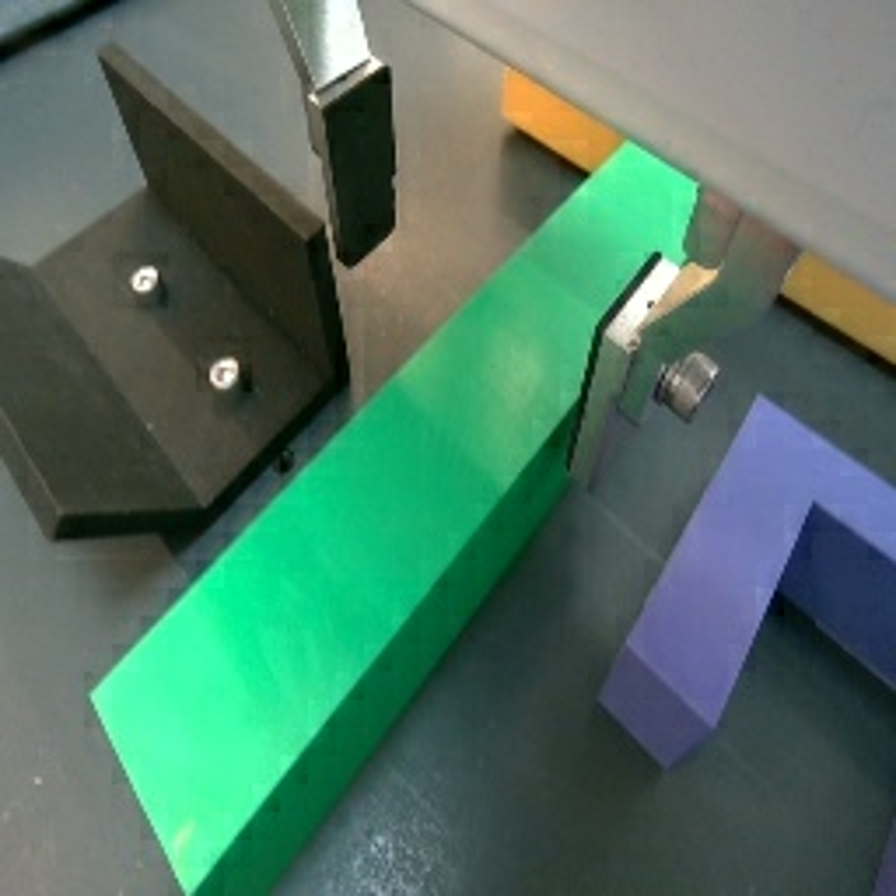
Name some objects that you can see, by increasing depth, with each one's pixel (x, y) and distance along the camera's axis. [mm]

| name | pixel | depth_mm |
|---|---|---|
| green rectangular block | [246, 712] | 103 |
| purple angular block | [785, 509] | 126 |
| black metal bracket | [155, 362] | 182 |
| orange block | [817, 288] | 183 |

